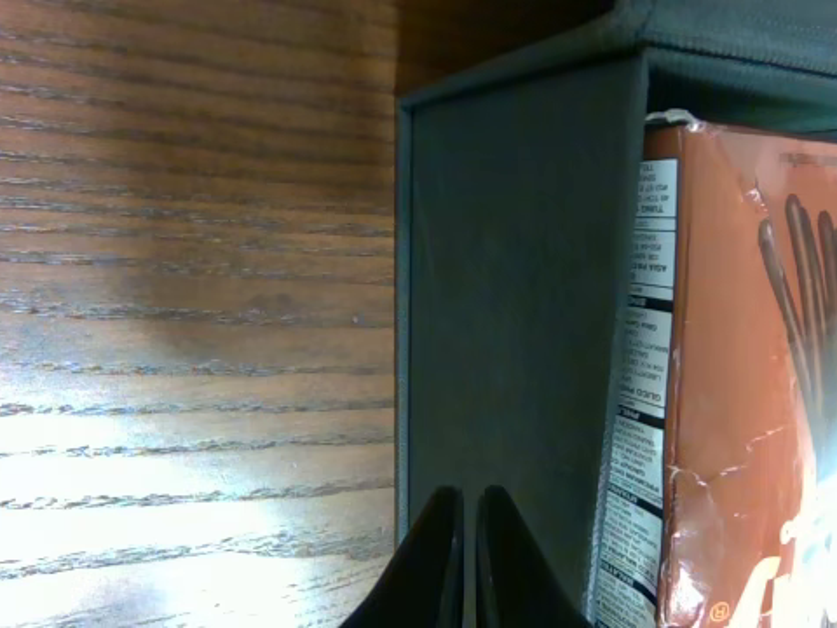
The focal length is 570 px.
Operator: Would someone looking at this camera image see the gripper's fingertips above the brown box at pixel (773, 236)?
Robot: No
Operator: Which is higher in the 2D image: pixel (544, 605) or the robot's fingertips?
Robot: The robot's fingertips
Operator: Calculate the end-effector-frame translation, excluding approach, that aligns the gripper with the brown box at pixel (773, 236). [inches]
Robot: Right by 1.8 inches and up by 1.8 inches
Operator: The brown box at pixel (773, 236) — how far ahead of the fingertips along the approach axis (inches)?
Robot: 0.3 inches
